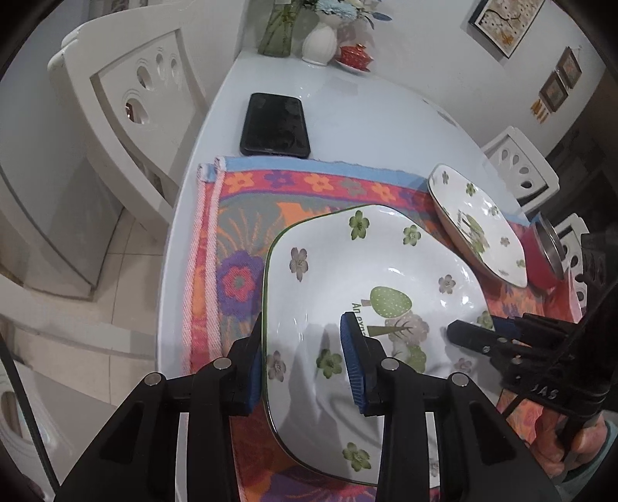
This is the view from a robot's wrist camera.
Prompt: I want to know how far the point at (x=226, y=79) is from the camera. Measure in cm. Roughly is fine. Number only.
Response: 33

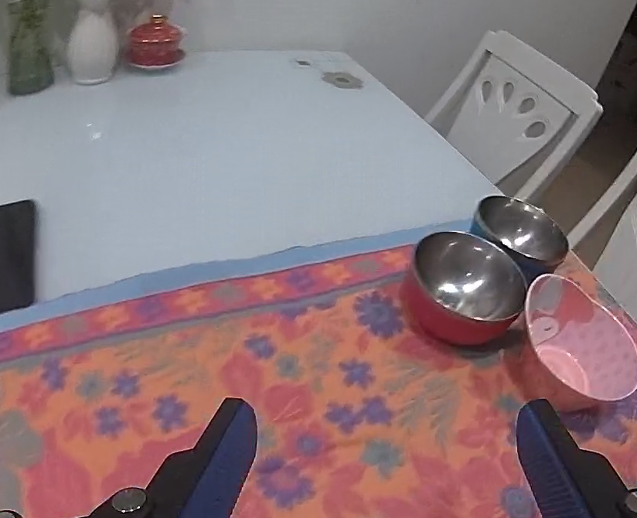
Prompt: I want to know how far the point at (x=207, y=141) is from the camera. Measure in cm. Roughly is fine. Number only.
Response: 65

